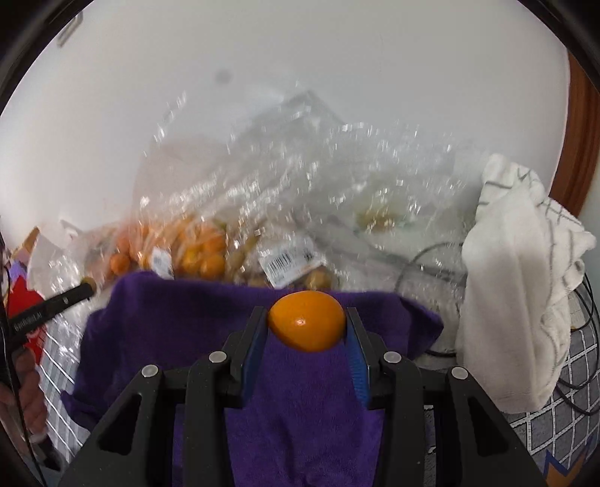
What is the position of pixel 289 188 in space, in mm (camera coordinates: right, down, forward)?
(-15, -69, 233)

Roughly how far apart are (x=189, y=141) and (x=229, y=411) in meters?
0.290

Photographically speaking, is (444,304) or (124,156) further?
(124,156)

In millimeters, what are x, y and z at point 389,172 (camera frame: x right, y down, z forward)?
(85, -83, 210)

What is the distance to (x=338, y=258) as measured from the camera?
209 mm

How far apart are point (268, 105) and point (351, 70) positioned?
0.101 meters

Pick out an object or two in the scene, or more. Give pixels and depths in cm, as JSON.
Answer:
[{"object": "orange fruit", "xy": [306, 320], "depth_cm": 9.9}]

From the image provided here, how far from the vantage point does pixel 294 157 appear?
0.227 m

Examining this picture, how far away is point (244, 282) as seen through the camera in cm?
22.3

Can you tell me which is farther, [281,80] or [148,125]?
[148,125]

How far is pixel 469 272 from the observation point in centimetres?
16.8

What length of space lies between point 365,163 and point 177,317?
25.7 centimetres

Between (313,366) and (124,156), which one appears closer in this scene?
(313,366)

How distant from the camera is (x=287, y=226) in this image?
9.05 inches

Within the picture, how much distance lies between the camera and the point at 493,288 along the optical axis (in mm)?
133

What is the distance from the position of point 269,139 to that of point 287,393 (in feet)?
0.820

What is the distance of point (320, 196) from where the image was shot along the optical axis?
0.757ft

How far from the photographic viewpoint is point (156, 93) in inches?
7.99
